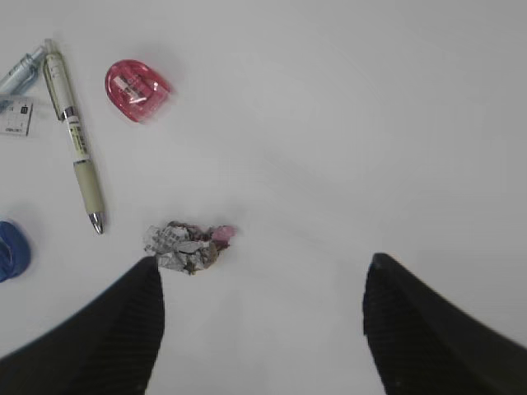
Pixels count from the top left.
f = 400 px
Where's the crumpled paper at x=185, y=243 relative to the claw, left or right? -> left
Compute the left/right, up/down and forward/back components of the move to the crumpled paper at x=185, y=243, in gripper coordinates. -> left: 51 mm / down: 86 mm / forward: 145 mm
